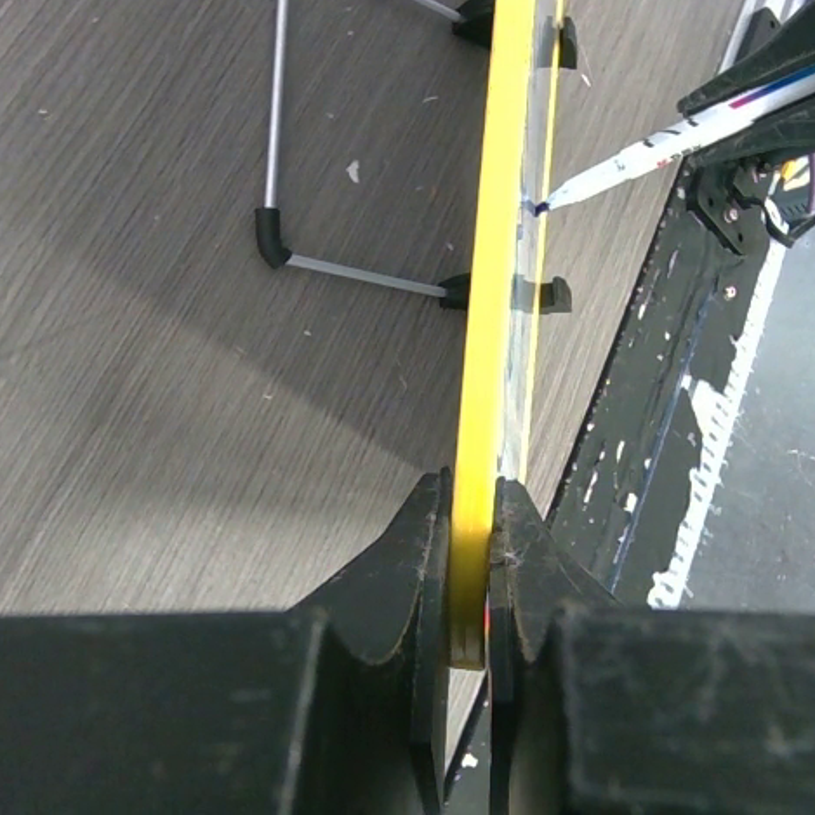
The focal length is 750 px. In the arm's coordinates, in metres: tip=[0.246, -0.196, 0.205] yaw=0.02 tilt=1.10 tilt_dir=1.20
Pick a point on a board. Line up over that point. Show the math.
Board: at (499, 364)
Where the gripper would land: (185, 482)
Offset right in the picture ≈ -0.017 m (measured in the arm's xy plane; from this camera angle, the point appears right of the landing spot)
Offset up in the picture ≈ 0.020 m
Picture right, in the arm's axes = (cos(yaw), sin(yaw)) = (cos(0.02), sin(0.02)) = (1.000, 0.020)
Picture up, in the arm's axes = (-sin(yaw), cos(yaw)) = (-0.020, 1.000)
Move = offset right × picture right + offset up × picture up = -0.017 × (1.000, 0.020) + 0.020 × (-0.020, 1.000) = (-0.017, 0.020) m
Target = tip + move = (0.246, -0.196) + (-0.017, 0.020) = (0.229, -0.176) m
Length of the move = √((-0.017)² + 0.020²) = 0.026 m
Lined up before moving (within 0.02 m)? 0.026 ≥ 0.02, so no
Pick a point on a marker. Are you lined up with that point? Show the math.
Marker: at (713, 124)
Where the gripper would land: (185, 482)
Offset right in the picture ≈ 0.100 m
Offset up in the picture ≈ 0.109 m
Picture right, in the arm's axes = (cos(yaw), sin(yaw)) = (cos(0.02), sin(0.02)) = (1.000, 0.020)
Picture up, in the arm's axes = (-sin(yaw), cos(yaw)) = (-0.020, 1.000)
Move = offset right × picture right + offset up × picture up = 0.100 × (1.000, 0.020) + 0.109 × (-0.020, 1.000) = (0.098, 0.111) m
Target = tip + move = (0.246, -0.196) + (0.098, 0.111) = (0.344, -0.085) m
Length of the move = √(0.098² + 0.111²) = 0.148 m
Lined up (within 0.02 m)? 0.148 ≥ 0.02, so no
